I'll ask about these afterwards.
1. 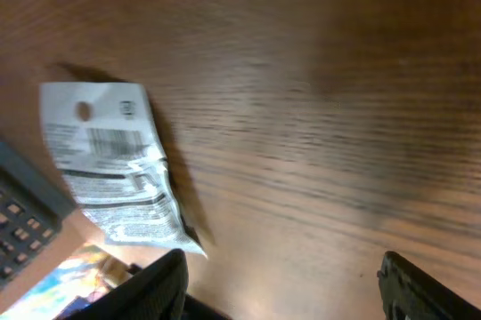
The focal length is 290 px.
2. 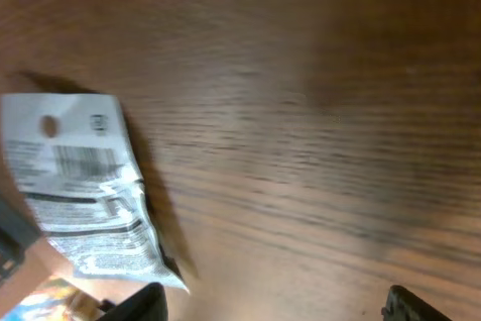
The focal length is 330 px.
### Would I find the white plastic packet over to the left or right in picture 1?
Left.

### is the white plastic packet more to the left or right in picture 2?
Left.

